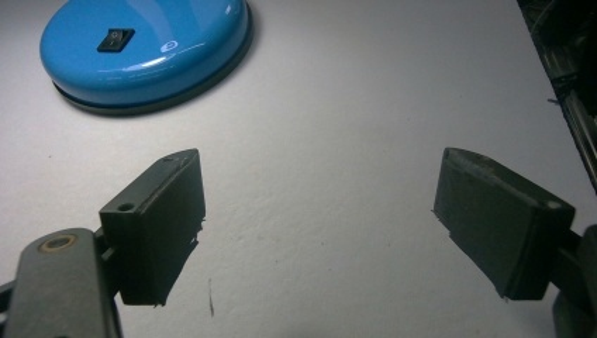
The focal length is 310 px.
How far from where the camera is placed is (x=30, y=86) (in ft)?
0.69

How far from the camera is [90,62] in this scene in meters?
0.18

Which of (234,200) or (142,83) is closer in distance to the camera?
(234,200)

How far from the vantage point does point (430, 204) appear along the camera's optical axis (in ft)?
0.45

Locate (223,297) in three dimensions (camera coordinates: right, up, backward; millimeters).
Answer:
(-30, -52, -124)

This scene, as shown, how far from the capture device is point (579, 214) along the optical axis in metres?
0.13

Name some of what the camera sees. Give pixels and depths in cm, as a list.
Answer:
- small black rocker switch (117, 40): 18.3 cm

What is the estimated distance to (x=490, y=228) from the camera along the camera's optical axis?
75 mm

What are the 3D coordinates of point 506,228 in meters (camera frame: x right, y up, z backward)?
(0.048, -0.014, -0.071)

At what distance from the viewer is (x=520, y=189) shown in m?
0.07

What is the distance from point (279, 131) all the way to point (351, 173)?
47 mm

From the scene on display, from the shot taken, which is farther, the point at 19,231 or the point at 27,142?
the point at 27,142

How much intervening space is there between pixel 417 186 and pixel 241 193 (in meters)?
0.08

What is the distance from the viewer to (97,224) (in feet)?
0.48

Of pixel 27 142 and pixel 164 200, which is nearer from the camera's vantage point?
pixel 164 200

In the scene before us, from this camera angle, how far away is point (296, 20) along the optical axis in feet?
0.73

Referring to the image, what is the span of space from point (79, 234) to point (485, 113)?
0.598 ft

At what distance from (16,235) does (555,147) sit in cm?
26.6
